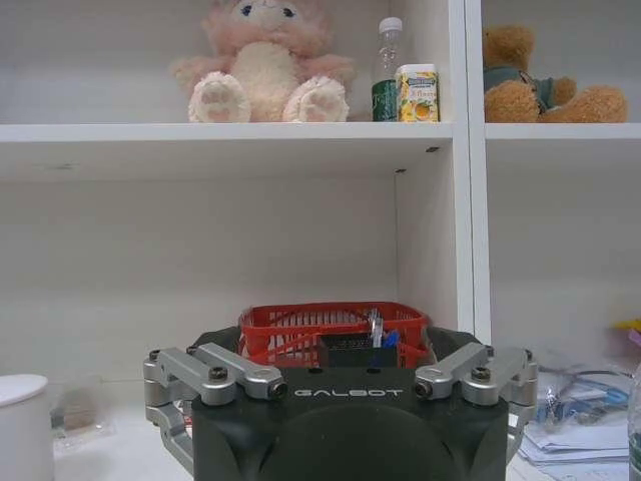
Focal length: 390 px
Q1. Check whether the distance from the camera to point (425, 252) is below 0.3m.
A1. No

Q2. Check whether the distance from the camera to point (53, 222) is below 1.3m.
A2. Yes

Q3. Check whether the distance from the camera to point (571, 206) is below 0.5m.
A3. No

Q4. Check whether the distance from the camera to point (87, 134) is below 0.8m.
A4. Yes

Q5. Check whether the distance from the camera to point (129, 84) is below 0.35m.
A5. No

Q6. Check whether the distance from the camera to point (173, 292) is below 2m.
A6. Yes

